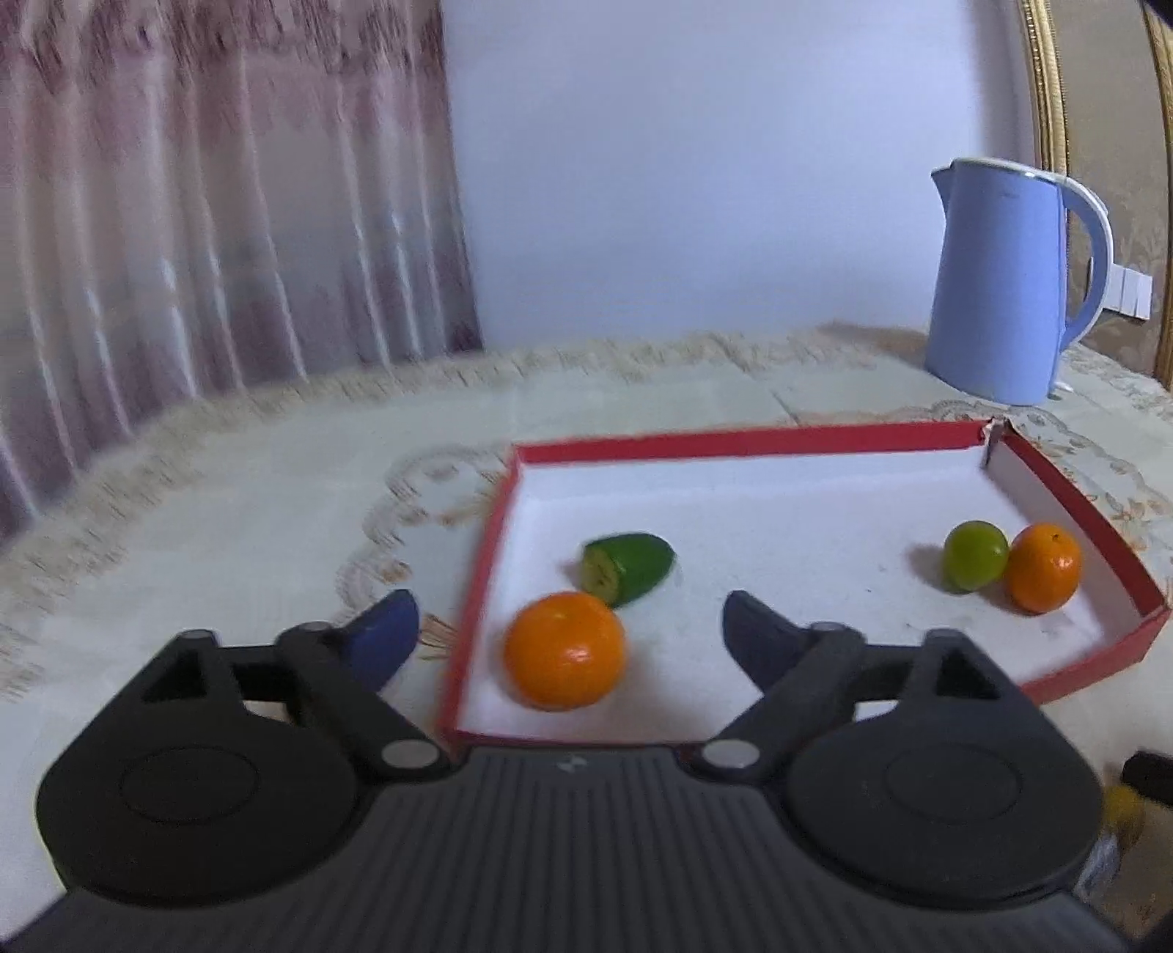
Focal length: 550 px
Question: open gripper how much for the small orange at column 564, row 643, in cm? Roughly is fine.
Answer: Close to 4 cm.

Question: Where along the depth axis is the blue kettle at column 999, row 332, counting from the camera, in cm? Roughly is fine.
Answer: 38 cm or so.

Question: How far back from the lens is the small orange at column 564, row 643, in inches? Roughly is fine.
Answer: 7 in or so.

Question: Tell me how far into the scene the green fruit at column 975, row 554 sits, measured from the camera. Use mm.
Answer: About 195 mm.

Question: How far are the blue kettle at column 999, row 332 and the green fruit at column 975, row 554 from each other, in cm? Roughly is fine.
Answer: That's roughly 32 cm.

